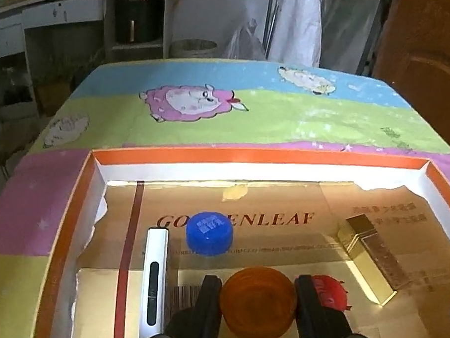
A robot reported the red cap at (330, 290) as the more distant object compared with the orange cap at (257, 302). Was that report accurate?
=> yes
If x increases rightward in the image, is the image x of the blue cap at (209, 232) minus the image x of the red cap at (330, 290) negative or positive?
=> negative
Facing the lens head-on, would the red cap at (330, 290) be off to your right or left?
=> left
